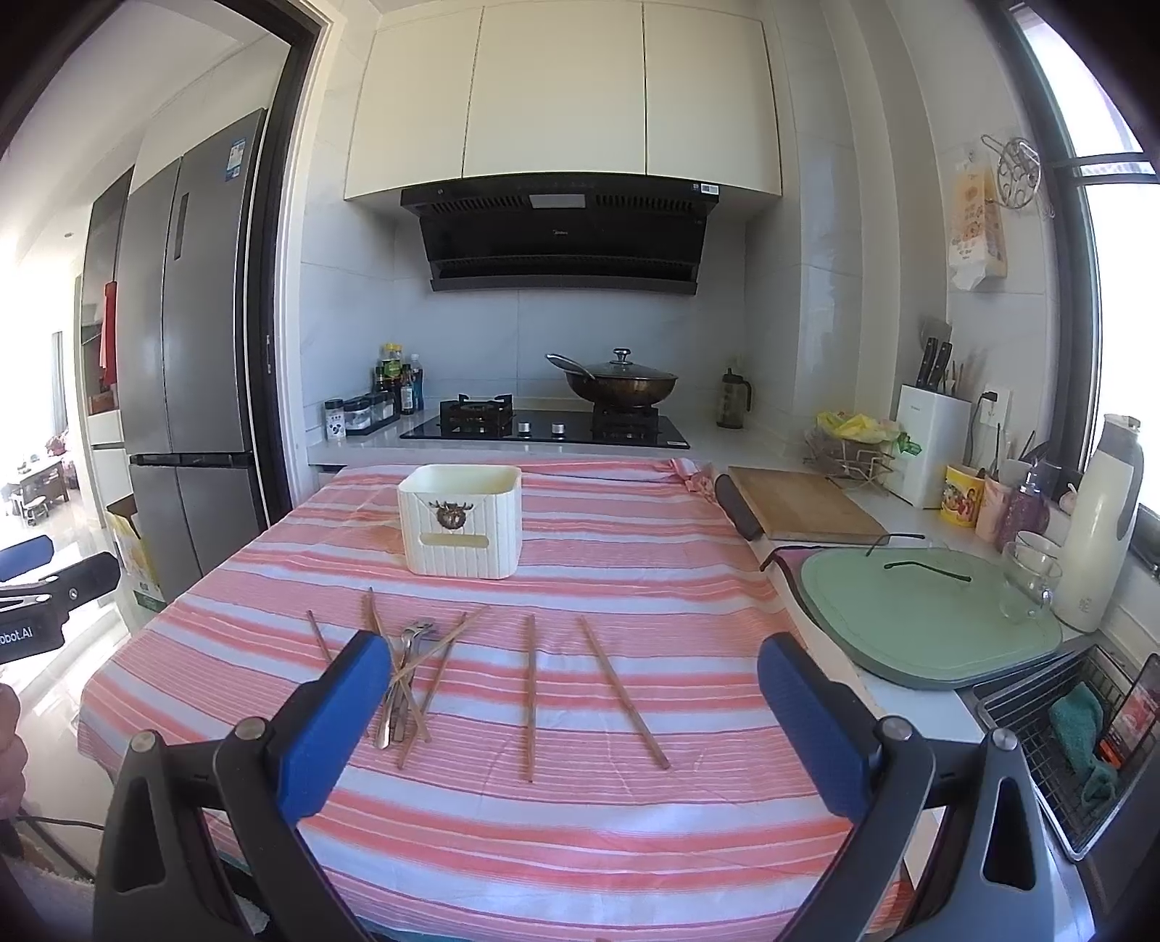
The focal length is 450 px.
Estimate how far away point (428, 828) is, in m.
0.250
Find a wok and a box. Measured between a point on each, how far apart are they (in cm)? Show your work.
Wok: at (622, 384), depth ≈ 113.0 cm
Box: at (461, 514), depth ≈ 57.1 cm
Offset in the image plane ≈ 42.3 cm
Depth offset = 113.0 - 57.1 = 55.9 cm
Straight-line distance = √(offset in the image plane² + depth offset²) = √(42.3² + 55.9²) = 70.1 cm
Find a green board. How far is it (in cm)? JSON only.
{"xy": [924, 629], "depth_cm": 35.6}
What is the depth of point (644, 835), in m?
0.256
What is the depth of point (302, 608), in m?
0.502
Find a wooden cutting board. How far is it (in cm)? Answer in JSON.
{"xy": [795, 505], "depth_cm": 68.8}
